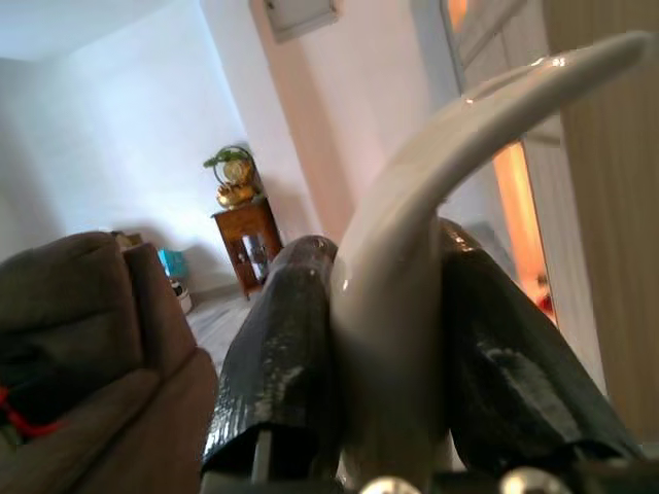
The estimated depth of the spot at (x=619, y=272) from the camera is 34 inches.
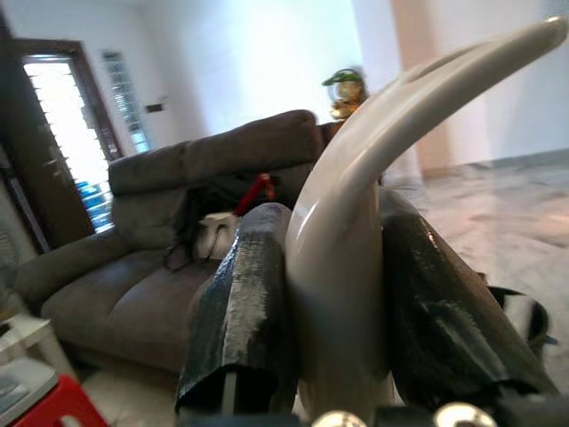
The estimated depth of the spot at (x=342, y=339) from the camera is 3 inches.
